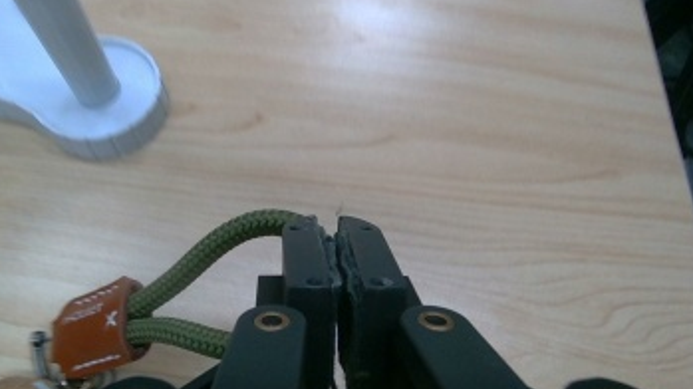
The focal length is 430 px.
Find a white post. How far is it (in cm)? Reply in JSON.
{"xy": [52, 10], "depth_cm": 14.8}
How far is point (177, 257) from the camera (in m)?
0.18
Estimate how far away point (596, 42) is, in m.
0.25
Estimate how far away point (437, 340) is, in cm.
6.8
